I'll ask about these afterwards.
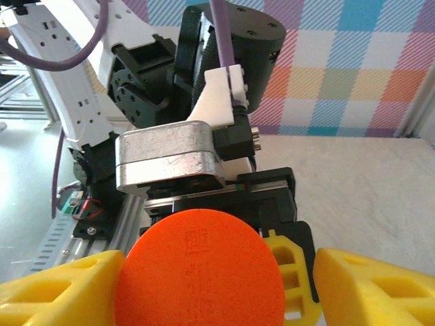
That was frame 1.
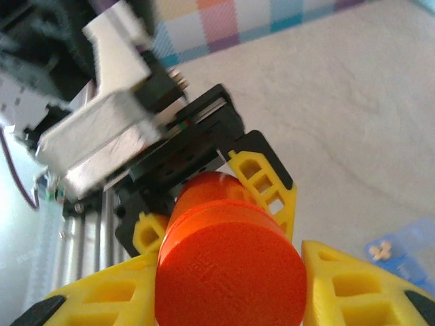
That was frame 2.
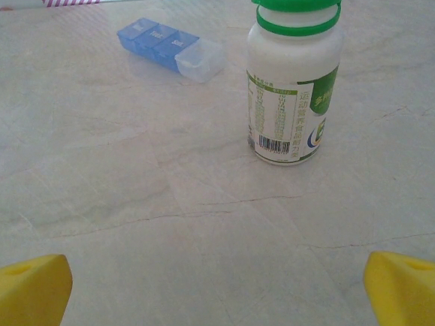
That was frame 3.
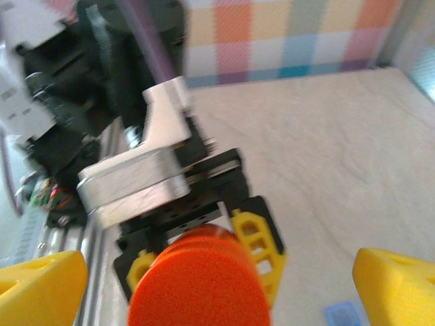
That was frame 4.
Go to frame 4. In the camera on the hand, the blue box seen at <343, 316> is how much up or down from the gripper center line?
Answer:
The up/down offset of the blue box seen at <343, 316> from the tool axis, in the end effector's frame, is 26.8 centimeters down.
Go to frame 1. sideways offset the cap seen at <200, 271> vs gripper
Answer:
Measured left/right from the fingertips, the cap seen at <200, 271> sits 0.5 centimeters left.
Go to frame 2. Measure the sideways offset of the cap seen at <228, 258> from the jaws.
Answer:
The off-center distance of the cap seen at <228, 258> from the gripper centerline is 0.2 centimeters right.
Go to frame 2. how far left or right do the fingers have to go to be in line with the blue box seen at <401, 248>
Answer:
With respect to the gripper tips, the lateral displacement of the blue box seen at <401, 248> is 23.4 centimeters right.
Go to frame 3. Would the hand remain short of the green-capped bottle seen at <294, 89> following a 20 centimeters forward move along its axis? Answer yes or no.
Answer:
no
